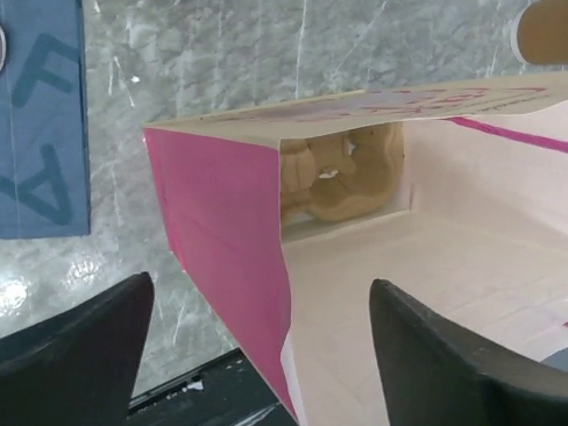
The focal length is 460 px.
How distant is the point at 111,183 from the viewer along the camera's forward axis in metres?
0.362

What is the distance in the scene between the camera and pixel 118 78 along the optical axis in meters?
0.352

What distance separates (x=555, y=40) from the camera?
45.7 centimetres

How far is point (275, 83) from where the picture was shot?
40.6 centimetres

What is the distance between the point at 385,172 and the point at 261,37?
162mm

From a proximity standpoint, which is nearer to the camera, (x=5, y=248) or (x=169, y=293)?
(x=5, y=248)

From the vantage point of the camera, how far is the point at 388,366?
125 mm

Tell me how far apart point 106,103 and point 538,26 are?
42.8cm

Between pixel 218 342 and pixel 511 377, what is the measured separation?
0.378m

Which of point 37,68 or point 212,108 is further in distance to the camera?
point 212,108

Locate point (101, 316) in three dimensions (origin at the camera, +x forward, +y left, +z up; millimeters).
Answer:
(107, 44, -25)

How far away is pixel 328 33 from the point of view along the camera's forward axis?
41.9 cm

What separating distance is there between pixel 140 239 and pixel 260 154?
0.266 m

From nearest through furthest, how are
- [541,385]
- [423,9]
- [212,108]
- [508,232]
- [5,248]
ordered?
[541,385], [508,232], [5,248], [212,108], [423,9]

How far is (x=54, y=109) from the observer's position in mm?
334

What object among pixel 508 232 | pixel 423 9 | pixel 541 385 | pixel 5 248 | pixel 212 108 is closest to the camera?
pixel 541 385

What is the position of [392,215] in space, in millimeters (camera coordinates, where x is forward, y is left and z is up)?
(412, -98, -3)

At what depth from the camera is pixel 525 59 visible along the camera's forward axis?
20.22 inches

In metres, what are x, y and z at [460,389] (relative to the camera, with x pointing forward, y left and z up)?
(0.075, -0.030, -0.030)

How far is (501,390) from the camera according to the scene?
0.205ft

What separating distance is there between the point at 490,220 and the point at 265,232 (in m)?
0.233

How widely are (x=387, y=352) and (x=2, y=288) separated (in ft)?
1.066

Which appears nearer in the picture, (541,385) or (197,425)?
(541,385)
